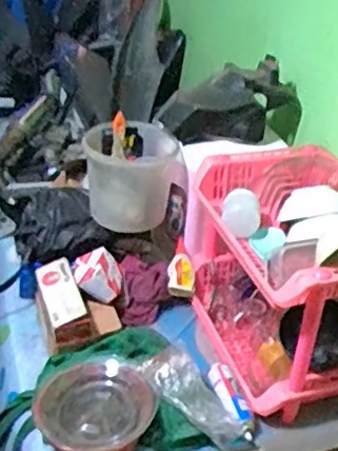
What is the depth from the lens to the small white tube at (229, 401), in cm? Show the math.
Edges: (212, 364), (253, 440)
Real size across the line of sight ≈ 16.1 cm
Size in the image = √((253 - 212)² + (440 - 364)²) = 86 px
Focal length ≈ 620 px
Depth = focal length × real size / size in the image = 620 × 16.1 / 86 = 116.1 cm
